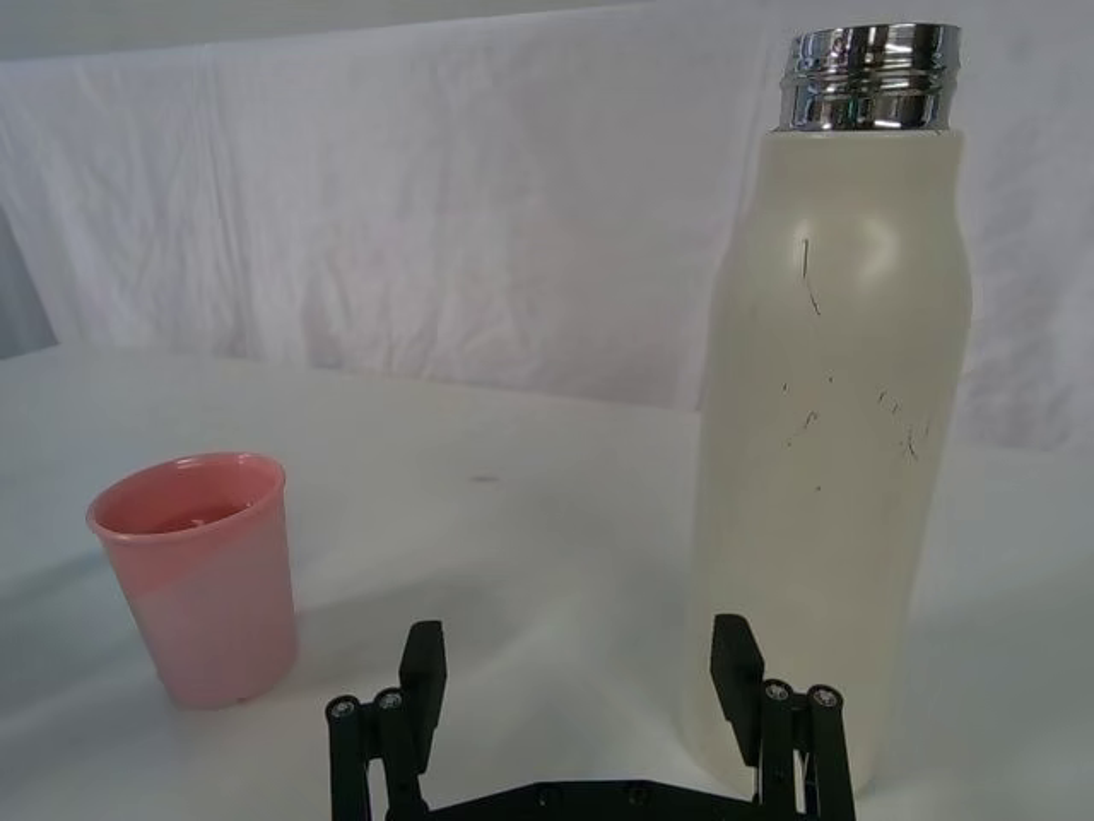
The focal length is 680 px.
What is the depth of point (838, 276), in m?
0.159
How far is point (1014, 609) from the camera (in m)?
0.306
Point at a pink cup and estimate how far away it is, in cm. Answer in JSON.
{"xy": [197, 577], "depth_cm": 23.3}
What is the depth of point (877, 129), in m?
0.156
